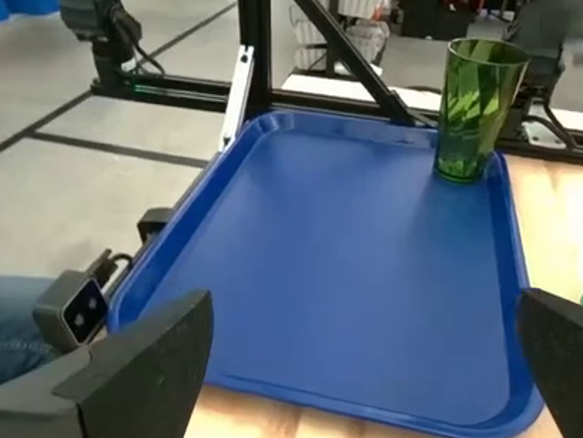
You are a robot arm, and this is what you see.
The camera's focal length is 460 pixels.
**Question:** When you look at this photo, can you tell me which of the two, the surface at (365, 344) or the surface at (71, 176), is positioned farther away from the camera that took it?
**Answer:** The surface at (71, 176).

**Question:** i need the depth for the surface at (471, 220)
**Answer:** Approx. 50.6 centimetres.

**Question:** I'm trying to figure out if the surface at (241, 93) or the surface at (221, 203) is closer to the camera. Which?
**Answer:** The surface at (221, 203).

